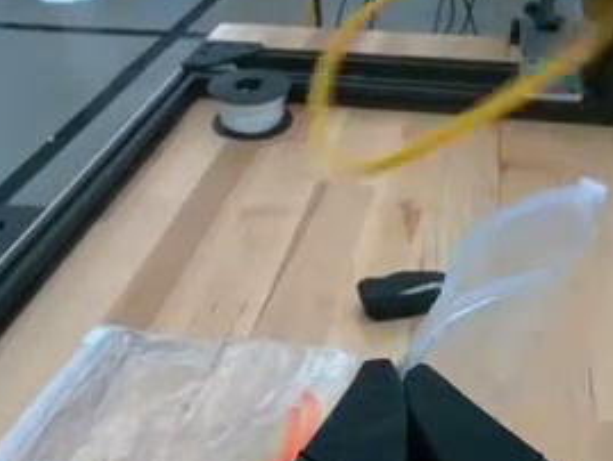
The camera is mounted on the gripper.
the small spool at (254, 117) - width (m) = 0.052
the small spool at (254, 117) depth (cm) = 59.9
